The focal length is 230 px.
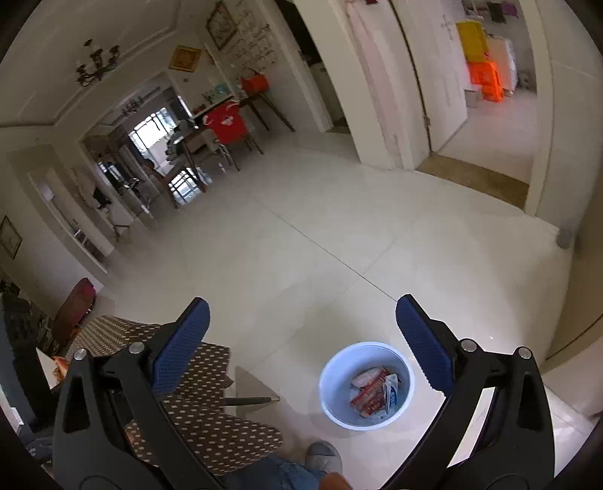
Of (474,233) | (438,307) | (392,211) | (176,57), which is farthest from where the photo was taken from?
(176,57)

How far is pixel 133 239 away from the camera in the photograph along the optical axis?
117.57 inches

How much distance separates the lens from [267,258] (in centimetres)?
144.3

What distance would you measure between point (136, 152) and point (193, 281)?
4.13 meters

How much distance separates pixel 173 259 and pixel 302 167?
151.5cm

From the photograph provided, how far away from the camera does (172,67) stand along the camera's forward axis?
3031mm

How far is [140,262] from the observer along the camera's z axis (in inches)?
90.52

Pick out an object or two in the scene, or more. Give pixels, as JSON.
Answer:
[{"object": "thin dark rod", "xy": [249, 400]}]

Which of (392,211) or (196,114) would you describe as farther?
(196,114)

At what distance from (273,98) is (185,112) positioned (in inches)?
86.87

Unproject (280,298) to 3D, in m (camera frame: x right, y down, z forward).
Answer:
(-0.110, 0.333, 1.186)

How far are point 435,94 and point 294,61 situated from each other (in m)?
1.57

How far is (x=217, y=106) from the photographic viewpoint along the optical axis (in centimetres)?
368.4

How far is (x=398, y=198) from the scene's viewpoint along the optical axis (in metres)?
1.35

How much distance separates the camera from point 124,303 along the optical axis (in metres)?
1.82

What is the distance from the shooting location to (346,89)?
1311mm

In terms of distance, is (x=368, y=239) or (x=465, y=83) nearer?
(x=368, y=239)

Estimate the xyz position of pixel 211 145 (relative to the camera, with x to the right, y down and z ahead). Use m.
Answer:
(-1.668, -1.665, 3.901)
